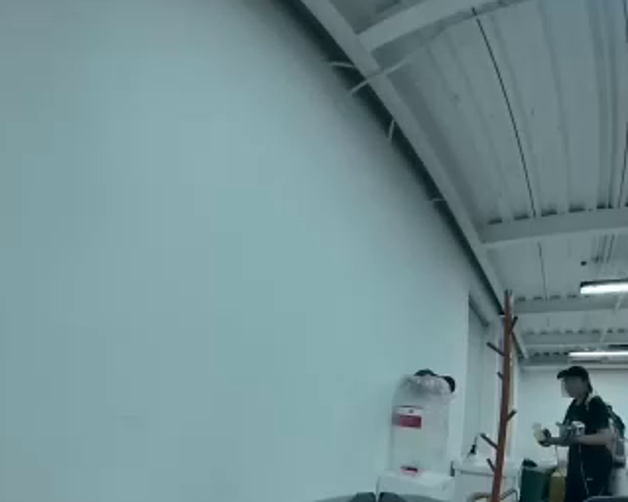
Say which is nearer to the lens: the spot at [493, 239] or the spot at [451, 109].
the spot at [451, 109]
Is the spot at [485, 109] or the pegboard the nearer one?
not in the image
Point to a coat stand, then give the depth in meters.
[502, 412], 0.92 m
